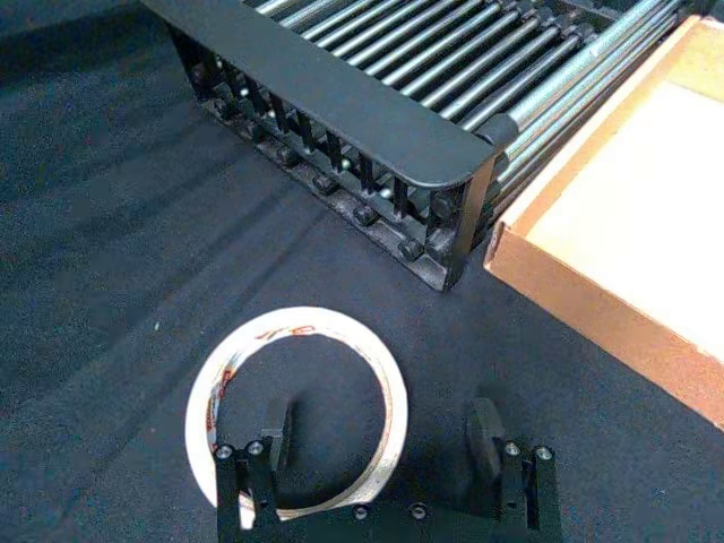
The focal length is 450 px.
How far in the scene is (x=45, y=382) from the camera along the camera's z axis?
0.208m

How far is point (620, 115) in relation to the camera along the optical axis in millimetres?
246

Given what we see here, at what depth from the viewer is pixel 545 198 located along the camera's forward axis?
0.717ft

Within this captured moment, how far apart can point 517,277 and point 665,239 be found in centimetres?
8.6

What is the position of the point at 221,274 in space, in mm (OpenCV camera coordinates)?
(-76, -2, 234)

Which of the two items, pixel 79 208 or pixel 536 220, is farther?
pixel 79 208

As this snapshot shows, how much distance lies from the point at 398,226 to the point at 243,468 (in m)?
0.129

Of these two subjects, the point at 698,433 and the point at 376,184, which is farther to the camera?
the point at 376,184

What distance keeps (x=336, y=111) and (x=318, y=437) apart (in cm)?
13.2

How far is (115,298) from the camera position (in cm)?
23.1

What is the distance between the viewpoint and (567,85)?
184 millimetres

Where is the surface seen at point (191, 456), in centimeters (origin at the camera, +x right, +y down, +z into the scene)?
(-7.0, 7.2, 17.9)

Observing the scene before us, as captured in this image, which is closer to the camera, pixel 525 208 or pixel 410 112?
pixel 410 112

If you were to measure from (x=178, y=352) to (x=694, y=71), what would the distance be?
1.129 feet

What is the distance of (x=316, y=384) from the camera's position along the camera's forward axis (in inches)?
7.90

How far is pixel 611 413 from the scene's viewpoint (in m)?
0.186

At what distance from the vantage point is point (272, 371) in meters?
0.205
